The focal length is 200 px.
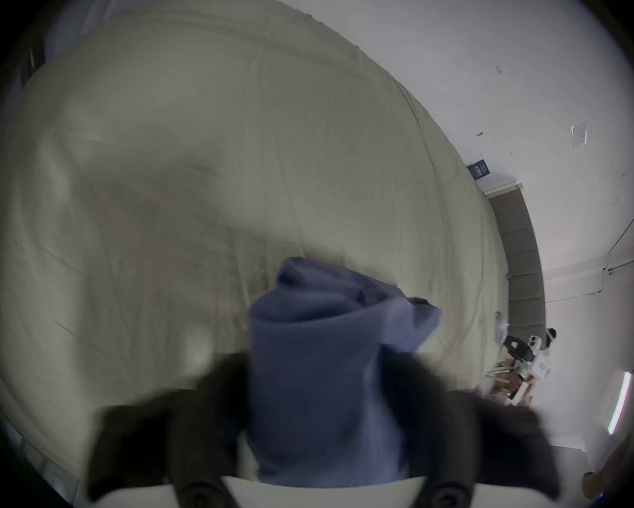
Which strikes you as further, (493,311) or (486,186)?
(486,186)

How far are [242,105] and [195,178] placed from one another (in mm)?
97

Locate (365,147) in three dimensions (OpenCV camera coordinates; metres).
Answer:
(0.068, -0.152, 0.254)

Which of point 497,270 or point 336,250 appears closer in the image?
point 336,250

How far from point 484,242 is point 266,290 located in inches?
35.82

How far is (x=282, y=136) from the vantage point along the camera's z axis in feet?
0.580

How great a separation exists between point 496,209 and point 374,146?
1446mm

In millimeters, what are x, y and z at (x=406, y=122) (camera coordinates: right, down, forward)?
(218, -328, 397)

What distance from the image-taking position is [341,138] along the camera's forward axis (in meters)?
0.228

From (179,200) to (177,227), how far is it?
0.020 m

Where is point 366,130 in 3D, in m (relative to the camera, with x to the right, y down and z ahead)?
(0.074, -0.192, 0.267)

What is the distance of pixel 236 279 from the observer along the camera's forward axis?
0.134 metres

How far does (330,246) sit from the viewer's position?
7.31 inches

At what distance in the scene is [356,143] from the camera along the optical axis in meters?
0.242

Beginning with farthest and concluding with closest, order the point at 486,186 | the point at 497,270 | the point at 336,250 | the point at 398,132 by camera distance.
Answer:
the point at 486,186 → the point at 497,270 → the point at 398,132 → the point at 336,250

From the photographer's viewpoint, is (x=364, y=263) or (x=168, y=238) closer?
(x=168, y=238)

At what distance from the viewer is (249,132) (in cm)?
15.6

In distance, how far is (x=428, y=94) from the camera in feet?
2.149

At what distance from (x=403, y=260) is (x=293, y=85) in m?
0.273

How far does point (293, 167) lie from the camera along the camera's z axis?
0.177 metres

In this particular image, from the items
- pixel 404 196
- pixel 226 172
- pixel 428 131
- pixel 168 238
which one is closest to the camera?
pixel 168 238

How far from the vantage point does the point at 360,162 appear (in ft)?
0.781

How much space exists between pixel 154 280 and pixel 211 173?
8.8 centimetres
